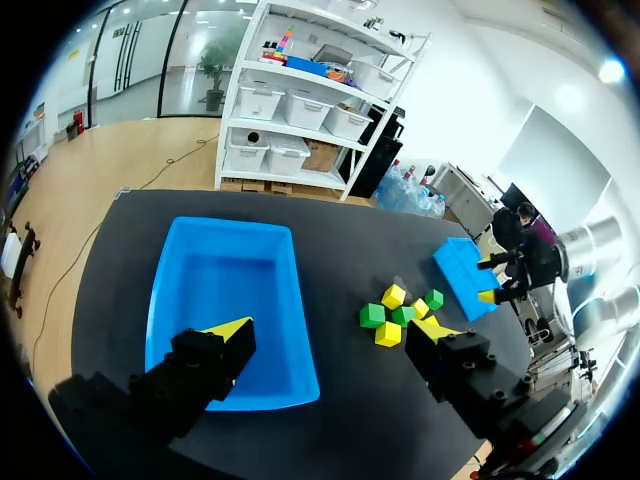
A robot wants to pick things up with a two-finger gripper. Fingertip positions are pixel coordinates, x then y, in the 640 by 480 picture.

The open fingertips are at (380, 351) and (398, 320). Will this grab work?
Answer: No

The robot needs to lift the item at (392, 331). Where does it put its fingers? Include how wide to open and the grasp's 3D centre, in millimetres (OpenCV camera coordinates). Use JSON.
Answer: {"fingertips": [[359, 307], [392, 349]], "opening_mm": 90, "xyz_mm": [74, 136, 313]}

